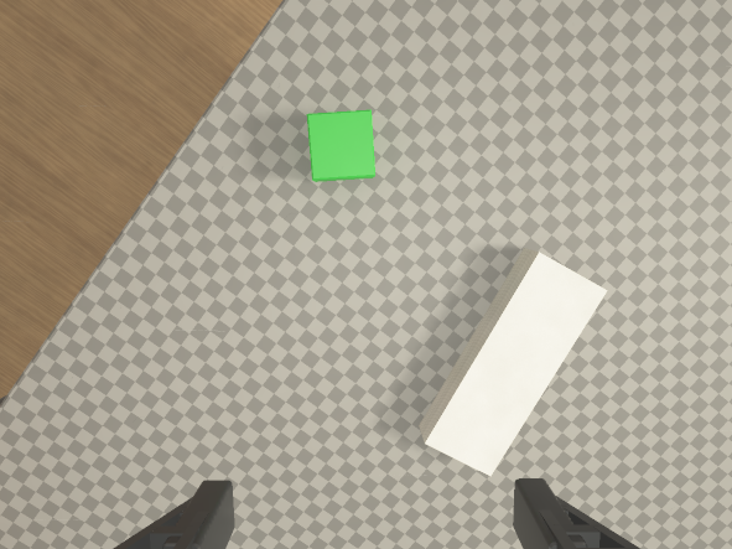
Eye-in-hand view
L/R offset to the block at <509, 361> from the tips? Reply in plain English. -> Maybe 9.3 cm right.
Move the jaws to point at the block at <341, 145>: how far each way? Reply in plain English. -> You'd go 1.9 cm left and 12.8 cm up.
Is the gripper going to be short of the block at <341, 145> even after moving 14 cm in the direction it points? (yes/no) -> yes
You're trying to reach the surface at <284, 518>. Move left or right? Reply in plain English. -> Confirmed: left.
